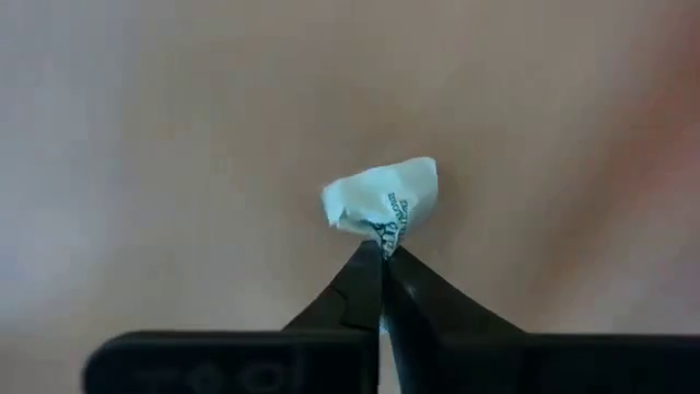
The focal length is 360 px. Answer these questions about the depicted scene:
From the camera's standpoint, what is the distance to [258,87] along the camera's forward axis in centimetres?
9.2

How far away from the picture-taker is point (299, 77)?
9.2cm

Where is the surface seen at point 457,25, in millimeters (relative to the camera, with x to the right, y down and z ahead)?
(27, -45, 91)

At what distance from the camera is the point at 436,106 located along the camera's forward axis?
9.9 centimetres

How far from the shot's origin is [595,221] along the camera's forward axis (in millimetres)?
120

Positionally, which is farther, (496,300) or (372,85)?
(496,300)

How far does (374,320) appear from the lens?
63mm

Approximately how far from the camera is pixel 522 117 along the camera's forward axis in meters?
0.103

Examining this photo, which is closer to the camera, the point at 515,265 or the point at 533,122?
the point at 533,122

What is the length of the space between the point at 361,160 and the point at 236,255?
0.161 feet

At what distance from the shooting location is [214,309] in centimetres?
11.8

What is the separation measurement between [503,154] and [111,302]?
13.2 centimetres

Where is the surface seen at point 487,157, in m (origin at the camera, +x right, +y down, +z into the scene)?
(0.041, -0.013, 0.107)

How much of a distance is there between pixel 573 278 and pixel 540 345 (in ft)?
0.375

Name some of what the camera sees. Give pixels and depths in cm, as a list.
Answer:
- small crumpled pale-green-and-white paper sachet [382, 196]: 10.1 cm

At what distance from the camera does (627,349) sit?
3.5 centimetres

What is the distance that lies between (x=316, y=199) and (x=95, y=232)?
0.215ft

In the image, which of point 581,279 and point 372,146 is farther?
point 581,279
